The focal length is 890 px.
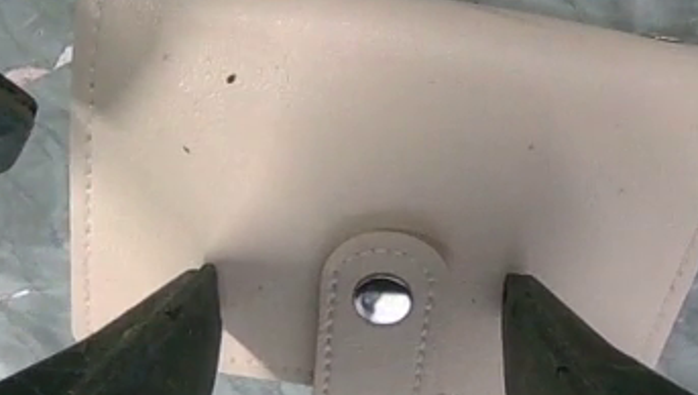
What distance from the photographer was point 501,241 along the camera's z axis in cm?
14.6

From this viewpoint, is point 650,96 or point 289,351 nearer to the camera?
point 650,96

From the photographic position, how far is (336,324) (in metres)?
0.152

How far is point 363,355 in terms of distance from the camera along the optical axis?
15.5 centimetres

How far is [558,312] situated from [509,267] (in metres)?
0.031

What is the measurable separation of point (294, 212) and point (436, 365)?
0.124ft

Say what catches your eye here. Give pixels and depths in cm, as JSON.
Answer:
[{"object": "card holder", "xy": [408, 151], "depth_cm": 14.0}]

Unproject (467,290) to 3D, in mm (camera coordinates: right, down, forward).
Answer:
(20, 16, 150)

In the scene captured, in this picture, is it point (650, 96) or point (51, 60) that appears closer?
point (650, 96)

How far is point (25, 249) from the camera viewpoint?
0.576 ft

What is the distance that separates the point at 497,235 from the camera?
0.478ft

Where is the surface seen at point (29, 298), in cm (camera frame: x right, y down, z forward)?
(-6.4, 2.0, 18.1)

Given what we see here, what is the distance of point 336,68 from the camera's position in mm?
135

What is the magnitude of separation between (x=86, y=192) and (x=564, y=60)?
0.266ft

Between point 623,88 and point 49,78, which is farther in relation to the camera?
point 49,78

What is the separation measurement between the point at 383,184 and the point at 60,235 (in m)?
0.069

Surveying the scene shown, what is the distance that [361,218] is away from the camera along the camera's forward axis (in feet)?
0.481

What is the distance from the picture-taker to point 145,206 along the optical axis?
0.490 ft
